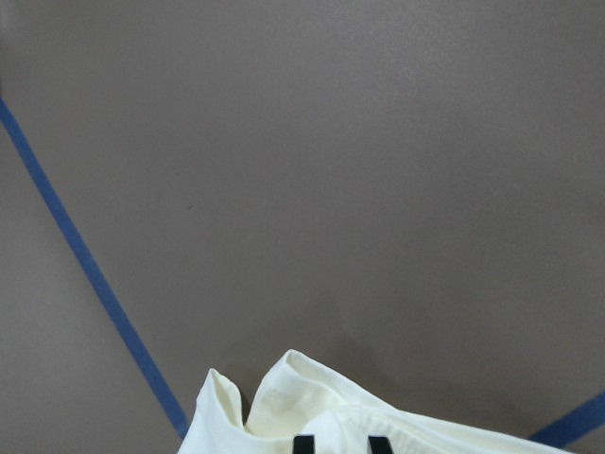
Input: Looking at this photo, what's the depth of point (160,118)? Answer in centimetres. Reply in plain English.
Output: Point (160,118) appears at a camera distance of 25.2 centimetres.
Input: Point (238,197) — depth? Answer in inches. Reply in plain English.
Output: Relative to the camera, point (238,197) sits at a depth of 9.2 inches.
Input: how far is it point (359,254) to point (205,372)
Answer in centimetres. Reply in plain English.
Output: A string stretched from point (359,254) to point (205,372) would measure 10.4 centimetres.
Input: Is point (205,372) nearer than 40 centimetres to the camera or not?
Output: yes
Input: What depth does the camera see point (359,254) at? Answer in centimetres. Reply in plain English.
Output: Along the camera's viewing axis, point (359,254) is 20.9 centimetres out.
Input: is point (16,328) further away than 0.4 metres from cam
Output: no
